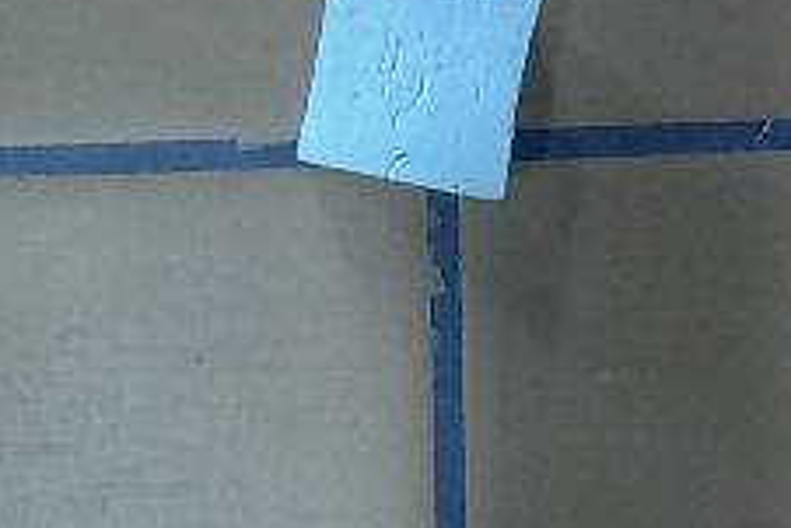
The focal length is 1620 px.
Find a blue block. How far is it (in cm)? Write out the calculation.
Position in the image: (421, 47)
Edges: (321, 56), (517, 93)
Span in the image = √((517 − 321)² + (93 − 56)²) = 199 px
Actual span ≈ 5.7 cm
Distance from the camera = focal length × actual span ÷ span in the image = 1620 × 5.7 ÷ 199 = 46.4 cm
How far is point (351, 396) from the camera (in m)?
0.523
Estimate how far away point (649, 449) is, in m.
0.522
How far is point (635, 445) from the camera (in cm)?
52.2
